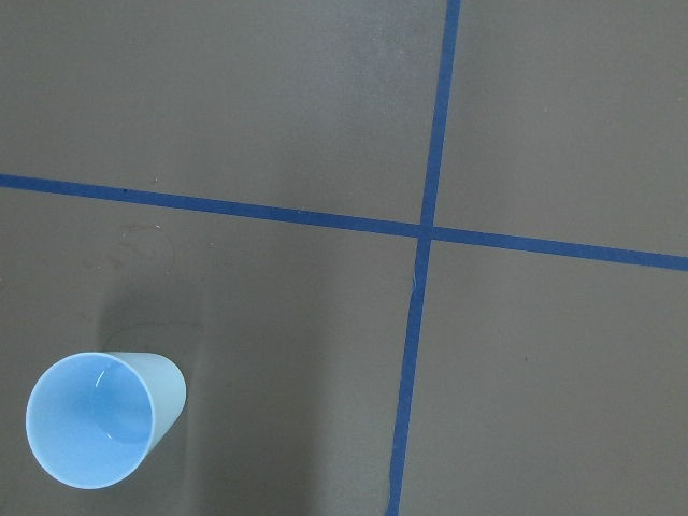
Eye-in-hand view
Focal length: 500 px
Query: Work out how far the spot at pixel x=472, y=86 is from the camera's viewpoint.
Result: 37.7 cm
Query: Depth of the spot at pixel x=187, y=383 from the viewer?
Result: 37.1 cm
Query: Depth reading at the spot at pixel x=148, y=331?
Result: 37.4 cm
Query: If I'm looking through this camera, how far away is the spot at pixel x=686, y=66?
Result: 37.4 cm
